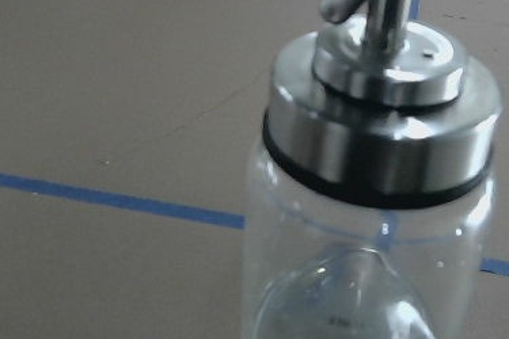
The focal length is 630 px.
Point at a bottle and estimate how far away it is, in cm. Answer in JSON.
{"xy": [371, 175], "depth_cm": 12.3}
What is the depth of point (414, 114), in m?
0.124
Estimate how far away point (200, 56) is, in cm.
47.9
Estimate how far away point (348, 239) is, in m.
0.130
